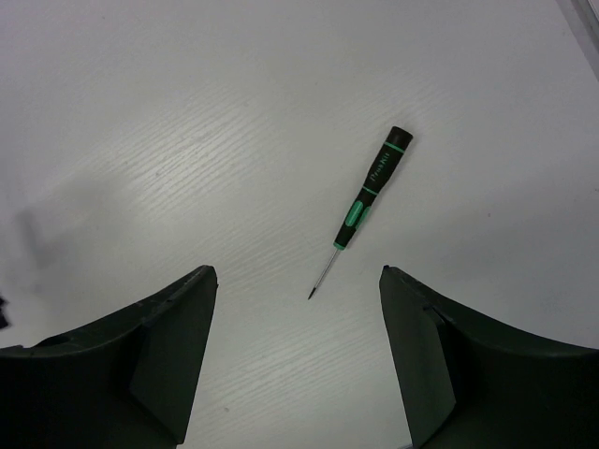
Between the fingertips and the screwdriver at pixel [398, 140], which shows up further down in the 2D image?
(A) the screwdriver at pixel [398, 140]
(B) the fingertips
B
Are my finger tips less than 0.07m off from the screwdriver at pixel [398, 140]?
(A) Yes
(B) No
B
